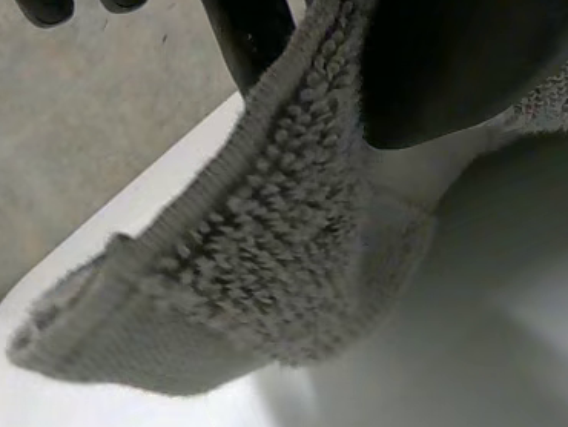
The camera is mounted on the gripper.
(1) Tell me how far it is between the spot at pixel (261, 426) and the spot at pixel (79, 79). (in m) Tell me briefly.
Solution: They're about 0.519m apart.
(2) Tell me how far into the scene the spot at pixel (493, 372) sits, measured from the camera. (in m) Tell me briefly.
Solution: The spot at pixel (493, 372) sits about 0.200m away.
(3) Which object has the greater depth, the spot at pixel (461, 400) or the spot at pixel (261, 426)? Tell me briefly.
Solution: It would be the spot at pixel (261, 426).
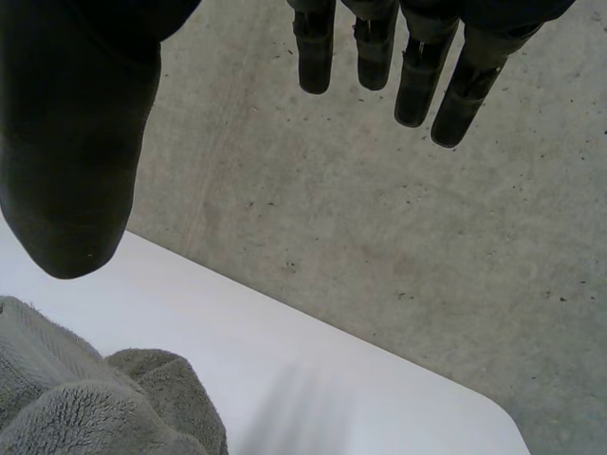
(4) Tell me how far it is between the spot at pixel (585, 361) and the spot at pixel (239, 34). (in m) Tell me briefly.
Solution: They're about 0.801m apart.
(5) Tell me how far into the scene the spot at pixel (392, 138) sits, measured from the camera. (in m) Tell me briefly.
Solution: The spot at pixel (392, 138) sits about 0.619m away.
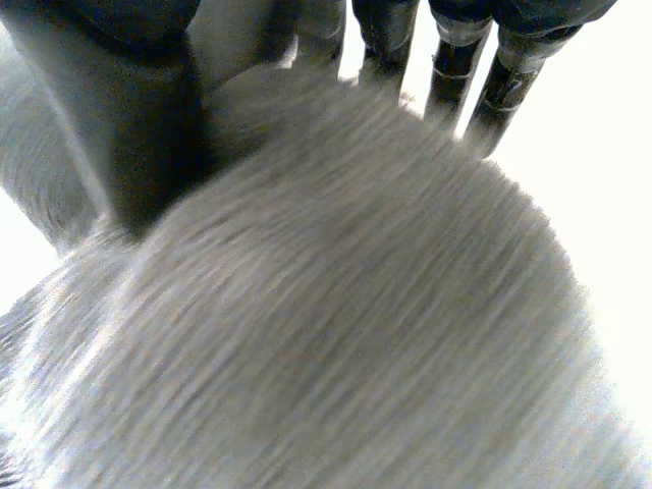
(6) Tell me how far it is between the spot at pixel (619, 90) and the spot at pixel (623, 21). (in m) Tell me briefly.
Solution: They're about 0.087m apart.
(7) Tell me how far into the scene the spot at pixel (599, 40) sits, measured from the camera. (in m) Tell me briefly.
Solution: The spot at pixel (599, 40) sits about 0.568m away.
